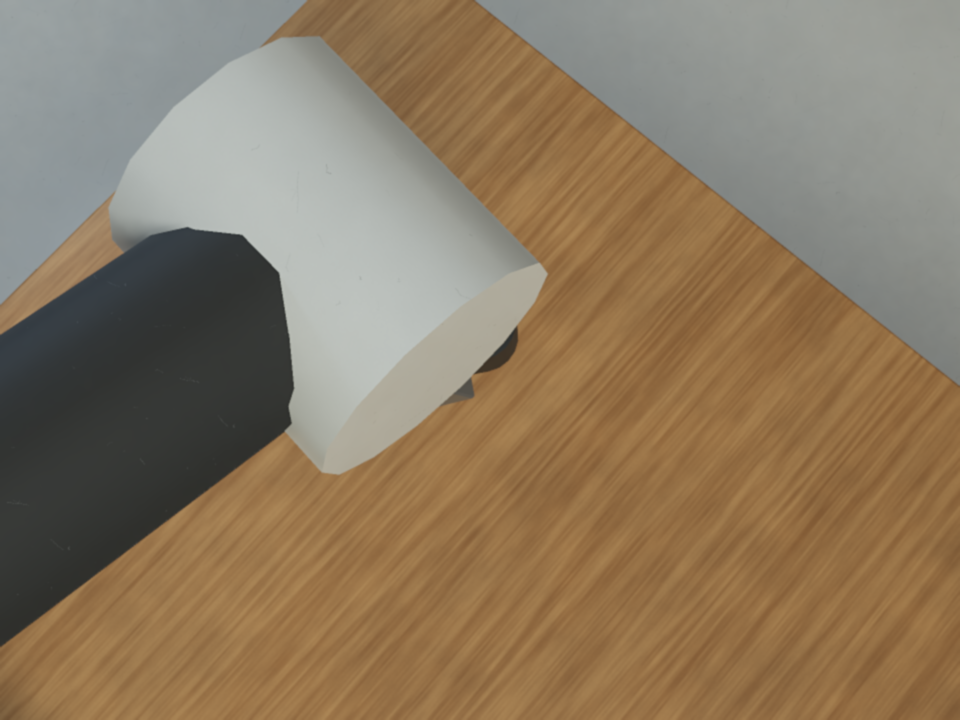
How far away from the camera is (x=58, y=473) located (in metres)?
0.450

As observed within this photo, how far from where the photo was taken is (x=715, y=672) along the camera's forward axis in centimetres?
98.1

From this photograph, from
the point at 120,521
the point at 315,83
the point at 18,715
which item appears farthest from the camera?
the point at 18,715

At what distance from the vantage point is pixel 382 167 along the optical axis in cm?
49.5

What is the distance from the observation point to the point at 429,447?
1.018 meters

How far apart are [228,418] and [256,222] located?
63mm

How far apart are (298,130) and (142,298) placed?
0.074m

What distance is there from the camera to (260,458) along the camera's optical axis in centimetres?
101.5

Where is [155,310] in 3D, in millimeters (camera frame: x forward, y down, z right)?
(471, -15, -101)

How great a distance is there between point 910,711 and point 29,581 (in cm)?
68.5

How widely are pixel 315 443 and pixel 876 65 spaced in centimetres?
141.5

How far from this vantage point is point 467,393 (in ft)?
2.592

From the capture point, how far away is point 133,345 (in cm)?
46.5

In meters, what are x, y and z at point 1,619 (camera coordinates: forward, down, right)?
(0.452, 0.077, -0.142)

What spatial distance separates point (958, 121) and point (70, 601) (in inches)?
47.04

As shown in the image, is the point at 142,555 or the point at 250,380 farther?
the point at 142,555

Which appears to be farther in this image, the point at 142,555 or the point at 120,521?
the point at 142,555

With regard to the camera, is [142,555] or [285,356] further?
[142,555]

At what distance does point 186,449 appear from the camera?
1.550 ft

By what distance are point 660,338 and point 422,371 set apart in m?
0.551

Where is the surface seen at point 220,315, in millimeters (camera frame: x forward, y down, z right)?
(475, -14, -81)

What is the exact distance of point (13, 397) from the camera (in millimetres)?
452

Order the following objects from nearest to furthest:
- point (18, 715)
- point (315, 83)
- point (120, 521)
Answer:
point (120, 521)
point (315, 83)
point (18, 715)
